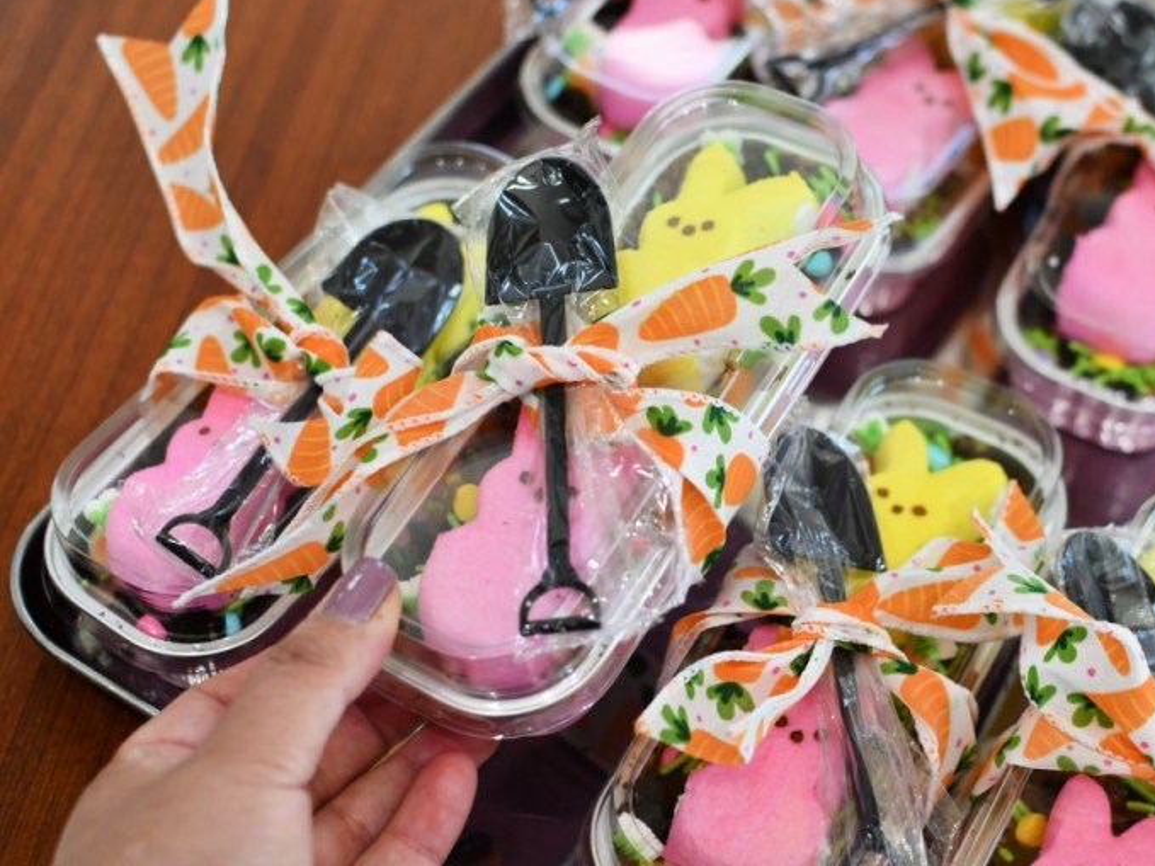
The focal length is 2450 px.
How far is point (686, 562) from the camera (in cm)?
57.4
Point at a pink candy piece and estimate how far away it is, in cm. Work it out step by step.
Pixel: (500, 570)
Edges: (473, 679), (531, 417)
Apparent size = sqrt((531 - 473)^2 + (679 - 417)^2) = 268 px
Physical size ≈ 6.2 cm
Depth = focal length * physical size / apparent size = 2450 * 6.2 / 268 = 56.7 cm
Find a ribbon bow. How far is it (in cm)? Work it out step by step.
Pixel: (589, 359)
Edges: (186, 594), (880, 329)
Apparent size = sqrt((880 - 186)^2 + (594 - 329)^2) = 743 px
Physical size ≈ 17.2 cm
Depth = focal length * physical size / apparent size = 2450 * 17.2 / 743 = 56.7 cm
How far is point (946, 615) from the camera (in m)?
0.581
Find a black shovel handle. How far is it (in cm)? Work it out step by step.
Pixel: (558, 502)
Edges: (551, 295), (558, 632)
Apparent size = sqrt((558 - 551)^2 + (632 - 295)^2) = 337 px
Physical size ≈ 7.8 cm
Depth = focal length * physical size / apparent size = 2450 * 7.8 / 337 = 56.7 cm
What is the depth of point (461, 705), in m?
0.569
